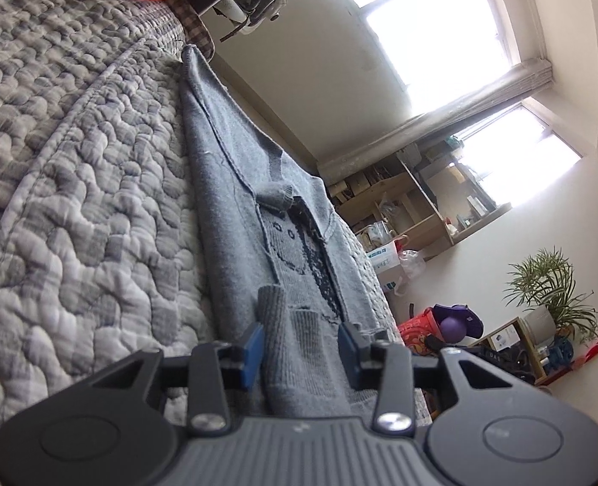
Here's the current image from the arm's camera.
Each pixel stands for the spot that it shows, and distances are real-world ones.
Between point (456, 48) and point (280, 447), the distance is 293.7 cm.
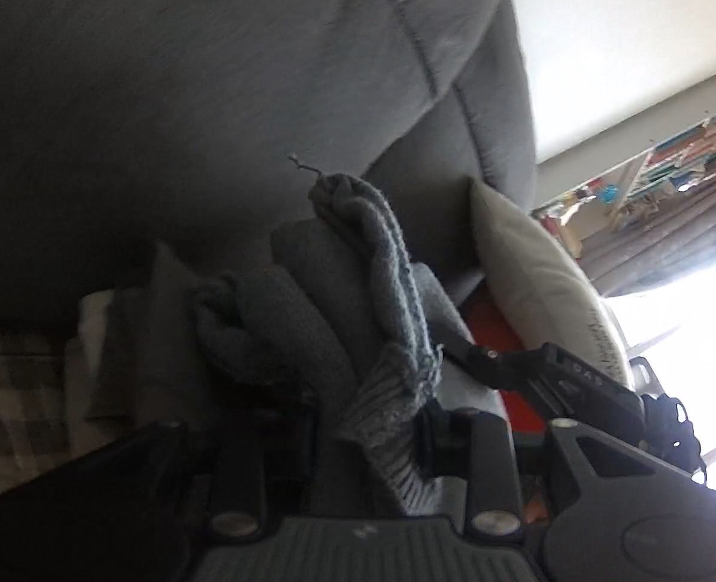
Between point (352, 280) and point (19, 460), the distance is 18.0 cm.
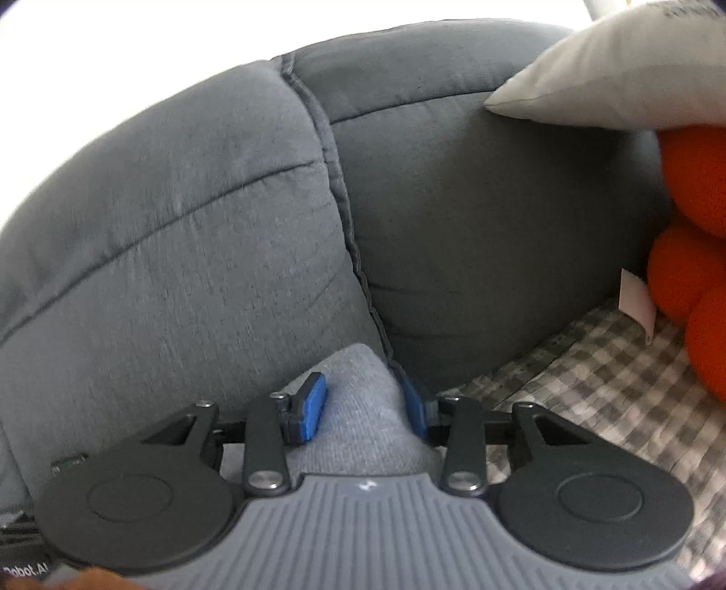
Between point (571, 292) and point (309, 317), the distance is 25.5 cm.
